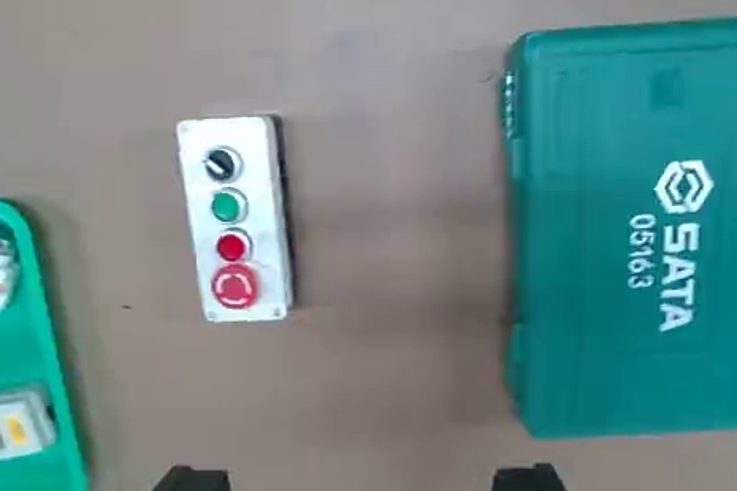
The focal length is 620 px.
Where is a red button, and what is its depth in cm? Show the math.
Pixel: (235, 282)
Endpoints: (219, 269), (253, 303)
Apparent span = sqrt((253 - 219)**2 + (303 - 269)**2) = 48 px
Actual span ~ 3.8 cm
Distance = focal length * actual span / apparent span = 620 * 3.8 / 48 = 49.1 cm
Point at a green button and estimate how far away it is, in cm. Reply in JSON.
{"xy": [229, 203], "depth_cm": 48.8}
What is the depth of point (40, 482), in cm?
65.4
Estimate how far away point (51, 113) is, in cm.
54.7
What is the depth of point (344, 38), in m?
0.52
